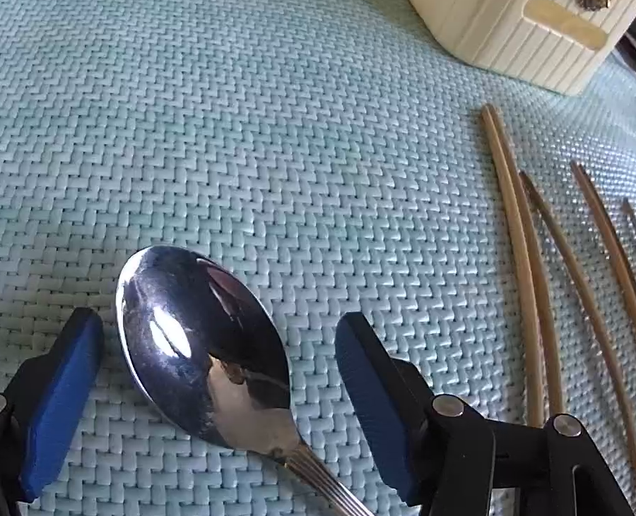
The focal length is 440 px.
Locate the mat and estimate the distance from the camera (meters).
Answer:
(150, 58), 0.170 meters

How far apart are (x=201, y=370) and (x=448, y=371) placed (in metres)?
0.090

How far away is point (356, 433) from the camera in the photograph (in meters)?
0.129

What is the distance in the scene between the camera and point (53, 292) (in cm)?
11.4

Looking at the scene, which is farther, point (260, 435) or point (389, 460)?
point (260, 435)

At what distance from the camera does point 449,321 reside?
0.160 metres

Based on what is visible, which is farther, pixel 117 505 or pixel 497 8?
pixel 497 8

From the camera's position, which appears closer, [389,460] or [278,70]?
[389,460]

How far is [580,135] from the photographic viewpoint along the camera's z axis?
271 millimetres

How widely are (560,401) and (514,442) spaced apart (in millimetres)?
100

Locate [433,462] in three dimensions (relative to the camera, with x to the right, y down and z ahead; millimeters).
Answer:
(24, 39, 76)

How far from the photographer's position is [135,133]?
15.0 centimetres

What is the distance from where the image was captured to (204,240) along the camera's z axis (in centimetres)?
14.1

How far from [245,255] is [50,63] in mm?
124

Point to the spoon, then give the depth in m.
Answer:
(207, 347), 0.107 m

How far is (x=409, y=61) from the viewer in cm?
23.6

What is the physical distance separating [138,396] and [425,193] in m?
0.139

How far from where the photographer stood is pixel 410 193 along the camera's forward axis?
182 millimetres

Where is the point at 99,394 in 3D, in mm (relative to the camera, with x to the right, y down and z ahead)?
(-59, 40, 108)
